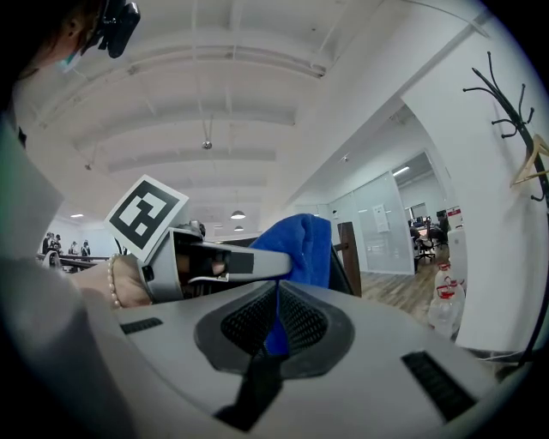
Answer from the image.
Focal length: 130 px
| depth at pixel (324, 119) | 5.0 feet |
| depth at pixel (365, 269) | 10.1 feet |
| depth at pixel (374, 165) | 8.4 feet |
| depth at pixel (332, 199) | 13.6 feet |
| depth at pixel (374, 182) | 9.0 feet |
